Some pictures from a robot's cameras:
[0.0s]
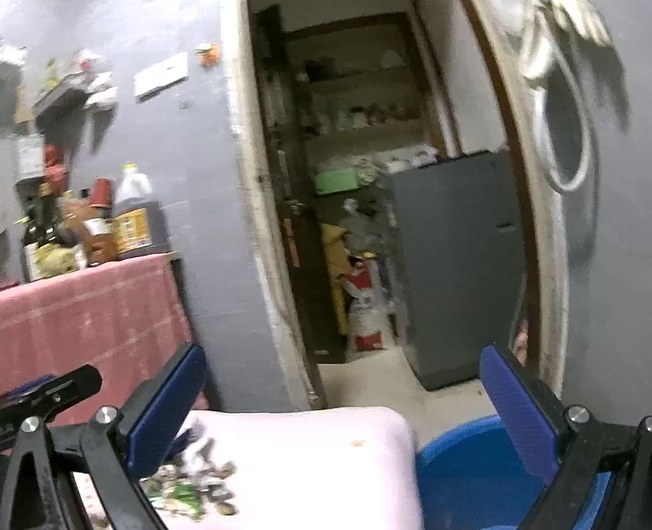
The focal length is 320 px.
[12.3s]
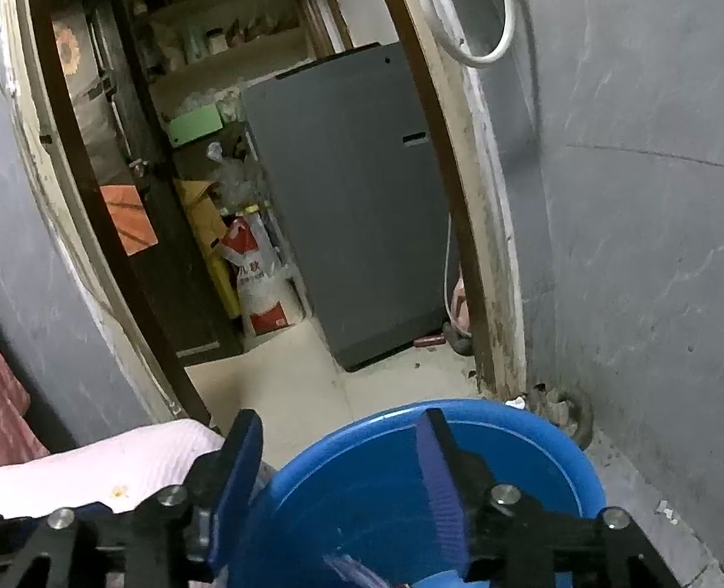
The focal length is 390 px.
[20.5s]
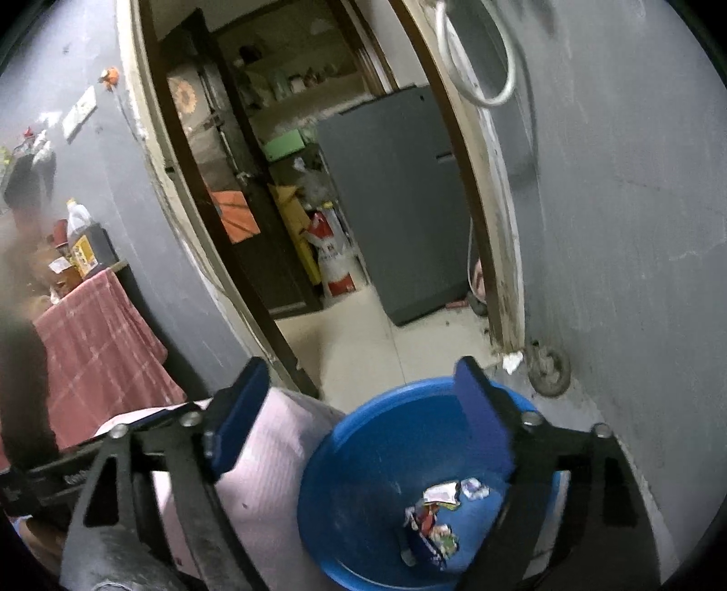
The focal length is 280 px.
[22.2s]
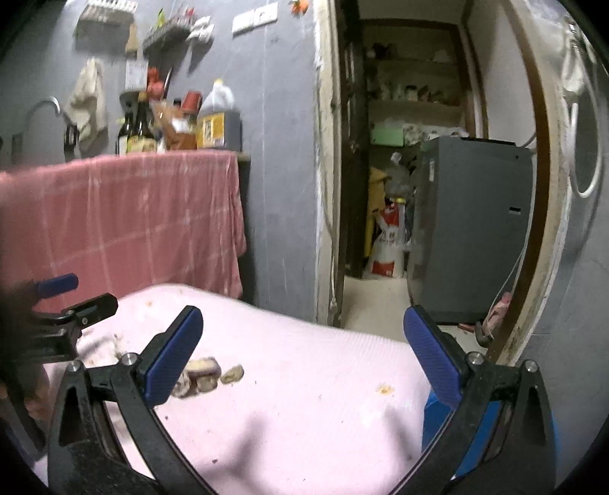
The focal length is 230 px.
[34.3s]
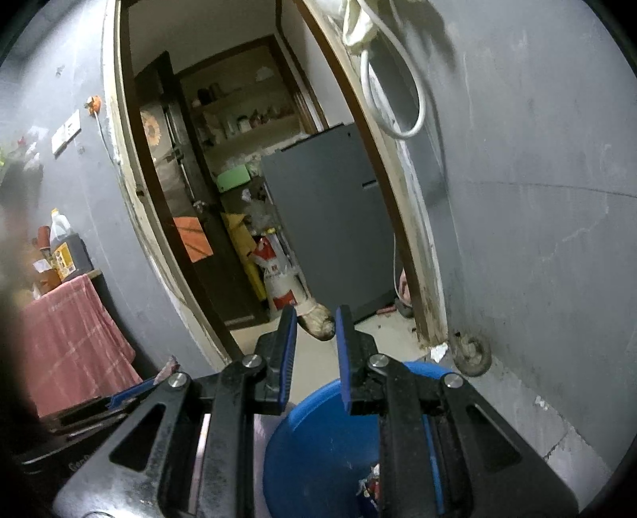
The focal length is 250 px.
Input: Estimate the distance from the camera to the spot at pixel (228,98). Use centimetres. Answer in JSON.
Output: {"estimate_cm": 160.6}
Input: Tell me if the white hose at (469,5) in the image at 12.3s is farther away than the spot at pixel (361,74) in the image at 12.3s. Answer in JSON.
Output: {"estimate": false}
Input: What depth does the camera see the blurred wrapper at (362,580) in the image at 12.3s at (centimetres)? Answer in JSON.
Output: {"estimate_cm": 34.3}
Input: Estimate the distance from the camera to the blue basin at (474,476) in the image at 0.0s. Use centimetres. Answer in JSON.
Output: {"estimate_cm": 38.5}
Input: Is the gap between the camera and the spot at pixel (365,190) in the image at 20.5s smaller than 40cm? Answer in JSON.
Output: {"estimate": false}
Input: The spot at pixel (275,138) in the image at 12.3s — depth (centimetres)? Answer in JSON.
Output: {"estimate_cm": 87.7}
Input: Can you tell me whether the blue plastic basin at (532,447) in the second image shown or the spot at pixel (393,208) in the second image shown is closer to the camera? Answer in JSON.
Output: {"estimate": "blue plastic basin at (532,447) in the second image shown"}
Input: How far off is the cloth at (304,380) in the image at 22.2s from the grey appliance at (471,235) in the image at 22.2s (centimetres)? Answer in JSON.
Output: {"estimate_cm": 91.7}
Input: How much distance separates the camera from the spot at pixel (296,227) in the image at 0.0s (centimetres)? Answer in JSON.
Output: {"estimate_cm": 153.1}
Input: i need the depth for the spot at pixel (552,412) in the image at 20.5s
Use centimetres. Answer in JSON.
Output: {"estimate_cm": 56.3}
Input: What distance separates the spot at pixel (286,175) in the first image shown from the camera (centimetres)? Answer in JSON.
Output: {"estimate_cm": 151.6}
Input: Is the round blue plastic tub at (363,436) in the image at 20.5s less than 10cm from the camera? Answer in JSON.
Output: {"estimate": false}
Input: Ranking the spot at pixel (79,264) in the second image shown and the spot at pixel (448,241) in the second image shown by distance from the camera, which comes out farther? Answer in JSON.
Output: {"estimate": "spot at pixel (448,241) in the second image shown"}
